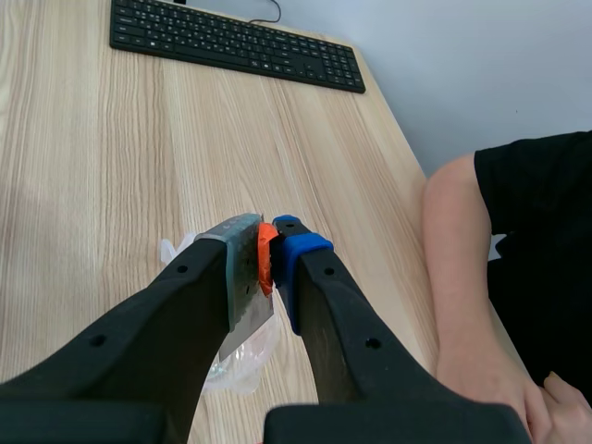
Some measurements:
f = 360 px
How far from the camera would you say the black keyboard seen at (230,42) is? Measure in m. Maybe 0.569 m.
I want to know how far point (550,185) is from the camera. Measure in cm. Estimated at 43.8 cm.
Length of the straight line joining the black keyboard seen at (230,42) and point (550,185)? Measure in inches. Best guess: 19.6 in.
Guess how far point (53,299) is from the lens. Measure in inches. The camera is 12.0 in from point (53,299).
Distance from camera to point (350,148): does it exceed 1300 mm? no
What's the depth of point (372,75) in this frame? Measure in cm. Point (372,75) sits about 74.6 cm away.
